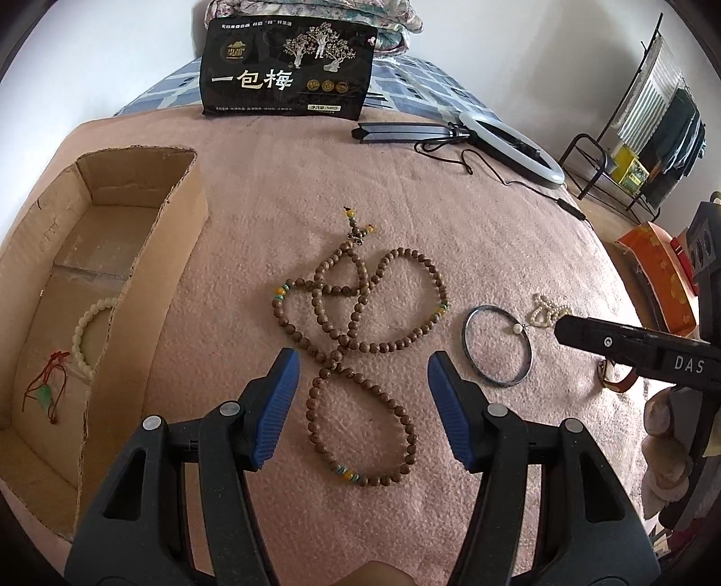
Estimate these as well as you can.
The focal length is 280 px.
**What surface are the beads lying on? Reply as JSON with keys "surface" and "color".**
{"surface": "cloth", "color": "pinkish"}

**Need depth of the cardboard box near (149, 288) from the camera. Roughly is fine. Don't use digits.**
Twelve centimetres

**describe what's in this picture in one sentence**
An open gripper with blue-padded fingers faces a long string of brown beads on a pinkish cloth, with an open cardboard box on the left, a bangle and a second gripper on the right, and a black snack-style bag at the back.

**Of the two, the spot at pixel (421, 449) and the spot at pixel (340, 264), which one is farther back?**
The spot at pixel (340, 264)

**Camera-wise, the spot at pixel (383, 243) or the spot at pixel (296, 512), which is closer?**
The spot at pixel (296, 512)

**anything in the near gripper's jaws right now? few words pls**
No, jaws open and empty

